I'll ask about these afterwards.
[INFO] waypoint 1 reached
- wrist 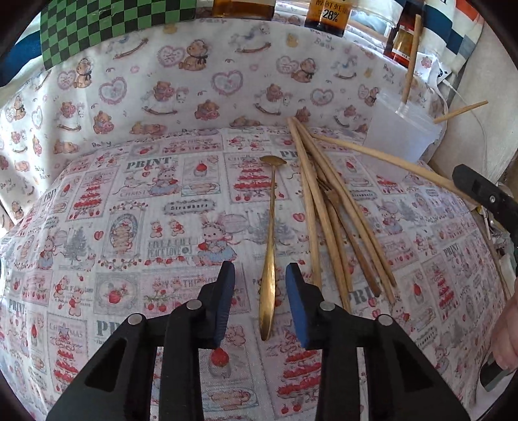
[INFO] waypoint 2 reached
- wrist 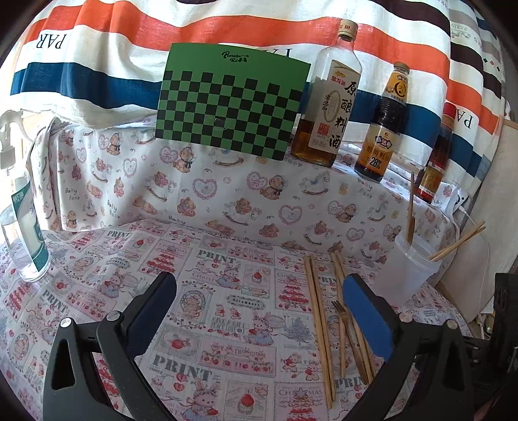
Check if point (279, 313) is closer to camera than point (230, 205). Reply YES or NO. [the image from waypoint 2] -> YES
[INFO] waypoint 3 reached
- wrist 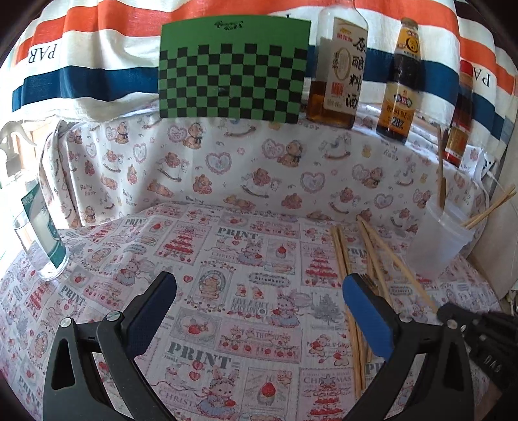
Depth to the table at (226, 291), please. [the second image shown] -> 22.4 cm.
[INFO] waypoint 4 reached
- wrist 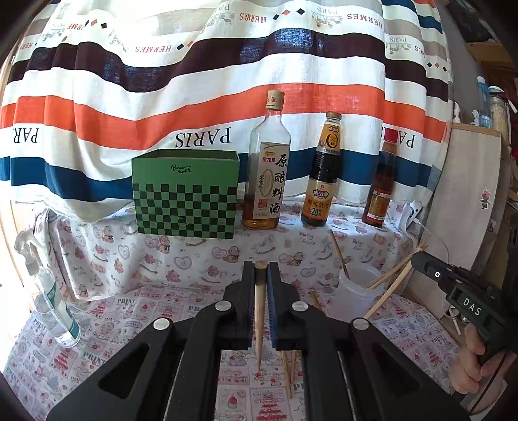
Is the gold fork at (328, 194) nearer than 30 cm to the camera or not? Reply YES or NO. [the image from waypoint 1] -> YES
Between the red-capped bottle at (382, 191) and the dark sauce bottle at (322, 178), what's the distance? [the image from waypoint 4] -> Just about 18.2 cm.
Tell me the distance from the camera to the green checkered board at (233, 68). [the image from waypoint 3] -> Estimated at 17.1 cm.
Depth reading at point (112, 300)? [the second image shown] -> Depth: 15.9 cm.
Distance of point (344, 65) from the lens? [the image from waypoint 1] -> Around 18.8 cm.
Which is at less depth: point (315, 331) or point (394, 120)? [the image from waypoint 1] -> point (315, 331)
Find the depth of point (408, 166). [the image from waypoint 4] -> It's about 37.7 cm away.
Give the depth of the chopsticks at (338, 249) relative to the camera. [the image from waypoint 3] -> 25.3 cm or so.
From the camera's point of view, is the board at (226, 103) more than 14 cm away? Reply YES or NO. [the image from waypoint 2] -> YES
